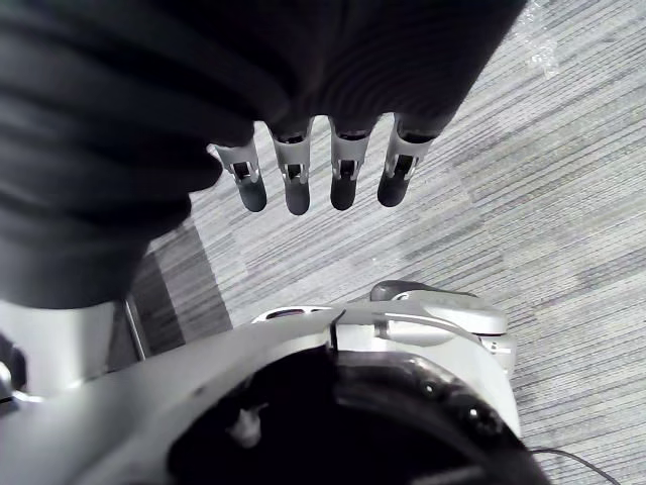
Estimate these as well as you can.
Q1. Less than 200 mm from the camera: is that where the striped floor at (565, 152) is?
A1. no

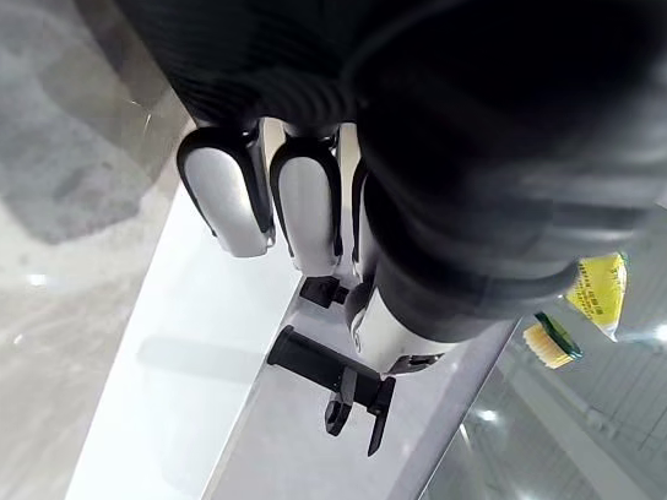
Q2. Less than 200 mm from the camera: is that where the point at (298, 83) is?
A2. yes

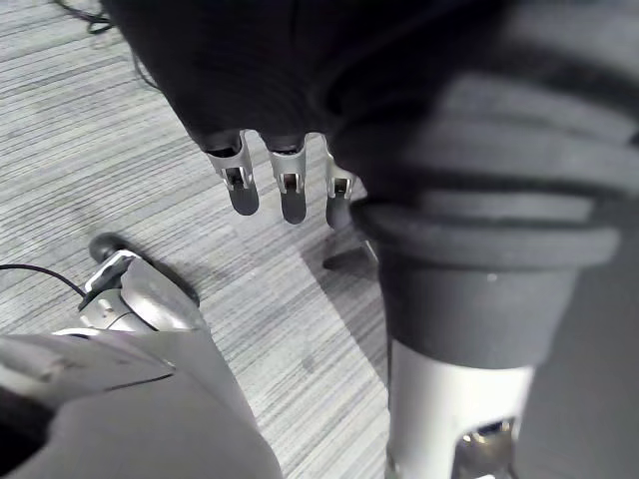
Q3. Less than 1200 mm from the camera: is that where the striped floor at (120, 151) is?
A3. yes

